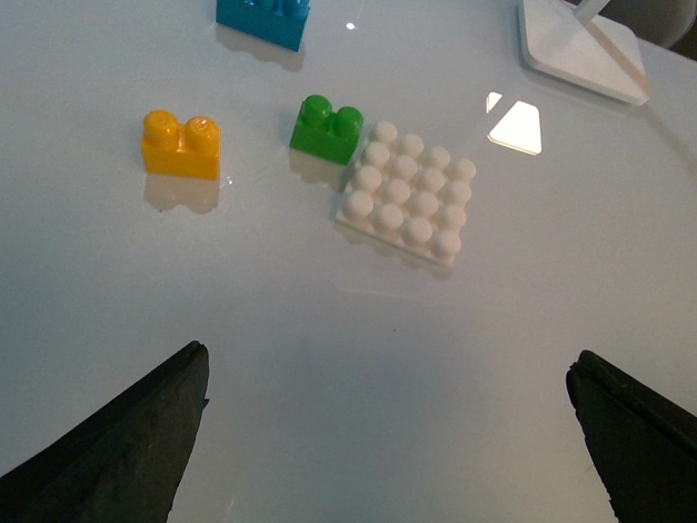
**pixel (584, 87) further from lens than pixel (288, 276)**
yes

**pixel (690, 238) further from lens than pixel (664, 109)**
no

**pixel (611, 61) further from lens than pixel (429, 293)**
yes

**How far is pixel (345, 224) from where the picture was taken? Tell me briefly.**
The depth of pixel (345, 224) is 43.1 cm.

